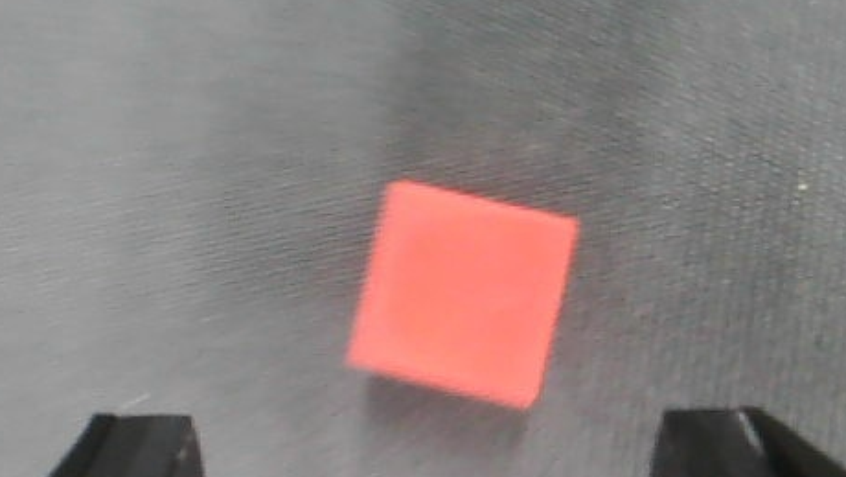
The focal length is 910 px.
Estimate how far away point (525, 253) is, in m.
0.162
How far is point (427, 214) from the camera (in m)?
0.164
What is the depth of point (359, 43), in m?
0.200
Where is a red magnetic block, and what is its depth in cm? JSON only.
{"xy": [466, 277], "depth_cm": 16.3}
